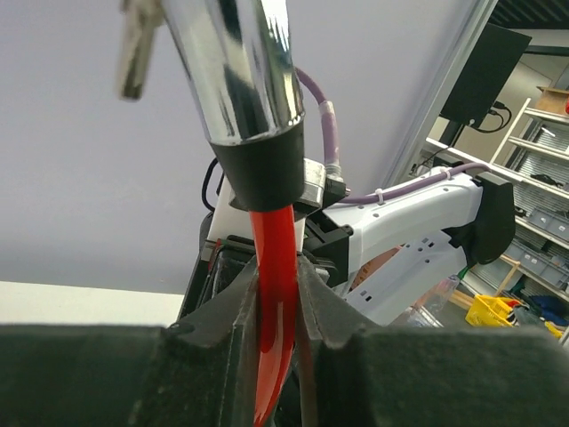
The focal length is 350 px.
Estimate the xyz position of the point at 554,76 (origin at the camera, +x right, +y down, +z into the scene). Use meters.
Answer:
(2.776, -1.462, 3.540)

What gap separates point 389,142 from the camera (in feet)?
2.362

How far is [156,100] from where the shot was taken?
52.9 cm

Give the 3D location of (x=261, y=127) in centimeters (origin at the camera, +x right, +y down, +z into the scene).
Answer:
(-0.5, -1.9, 7.2)

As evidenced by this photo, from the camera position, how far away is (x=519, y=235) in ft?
11.338

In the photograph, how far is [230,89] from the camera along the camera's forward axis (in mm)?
68

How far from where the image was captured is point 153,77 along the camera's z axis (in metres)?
0.514

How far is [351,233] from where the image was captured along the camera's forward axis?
32.3cm

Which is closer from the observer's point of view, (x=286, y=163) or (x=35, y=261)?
(x=286, y=163)

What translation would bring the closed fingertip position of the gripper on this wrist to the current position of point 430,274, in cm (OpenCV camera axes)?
(18.0, 5.0, 27.2)

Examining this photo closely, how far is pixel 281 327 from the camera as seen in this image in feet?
0.353

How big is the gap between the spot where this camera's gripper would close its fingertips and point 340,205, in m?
0.215

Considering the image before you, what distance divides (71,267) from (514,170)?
13.624 ft

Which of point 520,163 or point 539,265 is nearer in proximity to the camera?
point 539,265

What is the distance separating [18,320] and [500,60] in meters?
1.014

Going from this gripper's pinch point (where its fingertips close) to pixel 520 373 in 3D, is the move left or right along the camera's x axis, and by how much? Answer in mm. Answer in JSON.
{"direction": "right", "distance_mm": 26}

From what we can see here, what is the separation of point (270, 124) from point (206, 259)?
14.3 centimetres

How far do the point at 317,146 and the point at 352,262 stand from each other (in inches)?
14.59

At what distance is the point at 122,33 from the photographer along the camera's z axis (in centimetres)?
47.1

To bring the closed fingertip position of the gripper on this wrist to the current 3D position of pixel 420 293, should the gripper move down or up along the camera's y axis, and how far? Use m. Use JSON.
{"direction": "down", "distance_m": 0.075}

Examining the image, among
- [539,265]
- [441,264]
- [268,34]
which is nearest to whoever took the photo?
[268,34]

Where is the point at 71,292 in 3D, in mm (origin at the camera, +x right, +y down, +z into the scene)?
(-341, 117, 541)

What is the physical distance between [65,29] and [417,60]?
0.582 meters

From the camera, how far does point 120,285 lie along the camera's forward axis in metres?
0.646

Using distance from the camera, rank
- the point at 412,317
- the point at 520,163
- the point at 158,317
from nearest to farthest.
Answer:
the point at 158,317
the point at 412,317
the point at 520,163

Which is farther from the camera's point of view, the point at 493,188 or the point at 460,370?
the point at 493,188

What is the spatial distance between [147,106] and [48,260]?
30.9 cm
